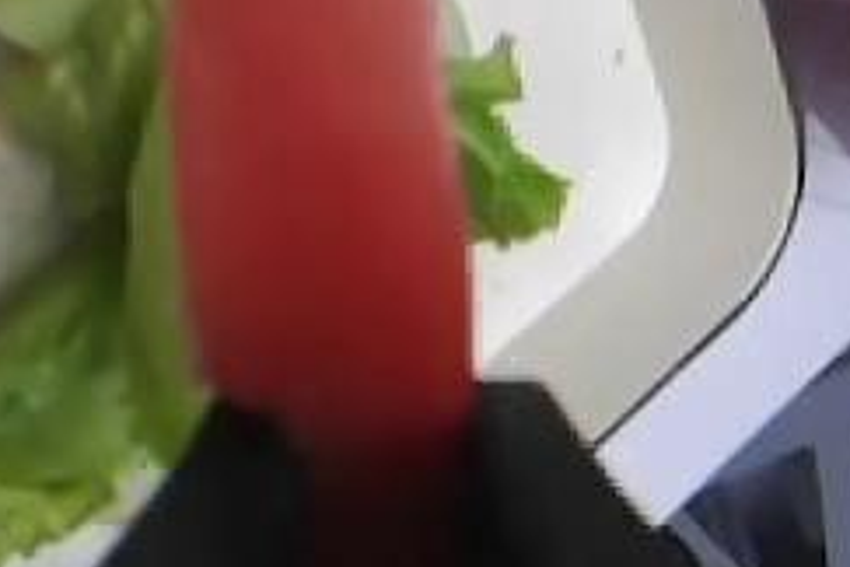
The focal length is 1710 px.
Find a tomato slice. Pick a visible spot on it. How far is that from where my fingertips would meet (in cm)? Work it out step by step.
Where the fingertips would meet: pixel (389, 501), depth ~ 12.1 cm
Tomato slice: pixel (320, 197), depth ~ 10.1 cm
Forward = object depth - fingertip depth = 10.1 - 12.1 = -2.0 cm
Right of the fingertips ~ -0.4 cm
Down from the fingertips ~ -2.3 cm
Distance = sqrt(forward**2 + right**2 + down**2) = sqrt((-2.0)**2 + (-0.4)**2 + (-2.3)**2) = 3.1 cm
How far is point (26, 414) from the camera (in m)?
0.23
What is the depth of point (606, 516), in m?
0.10
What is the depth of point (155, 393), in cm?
22.0
